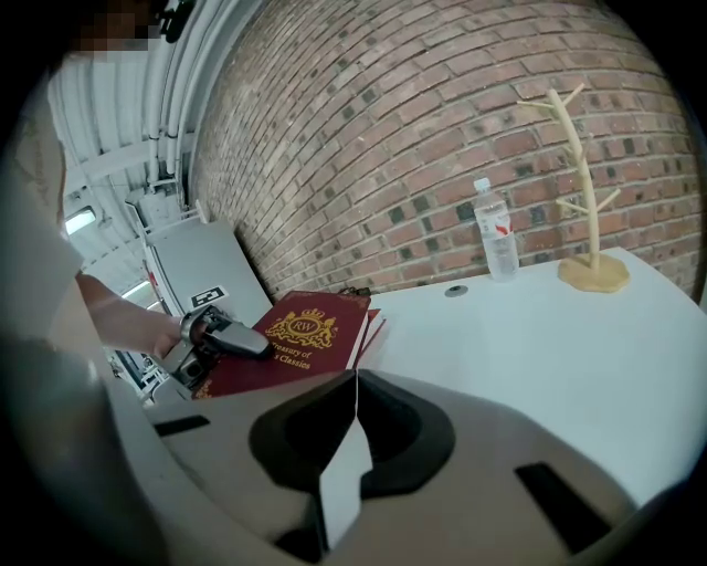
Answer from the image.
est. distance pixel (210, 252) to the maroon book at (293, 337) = 107.3 centimeters
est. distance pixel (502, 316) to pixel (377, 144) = 51.2 centimeters
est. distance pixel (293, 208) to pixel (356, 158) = 35.5 centimeters
